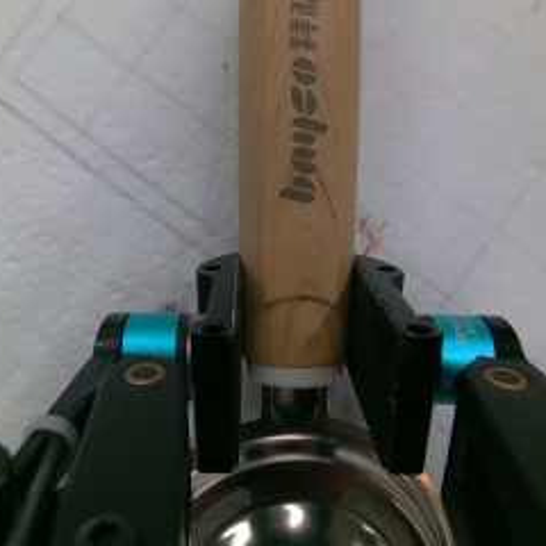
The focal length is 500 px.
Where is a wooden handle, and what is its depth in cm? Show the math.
Location: (299, 35)
Opposite edges: (239, 185), (353, 188)
Apparent size = √((353 − 239)² + (188 − 185)²) = 114 px
Actual size ≈ 2.0 cm
Depth = focal length × actual size ÷ apparent size = 500 × 2.0 ÷ 114 = 8.8 cm
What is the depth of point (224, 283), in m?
0.084
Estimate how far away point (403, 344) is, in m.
0.070
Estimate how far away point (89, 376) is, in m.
0.073
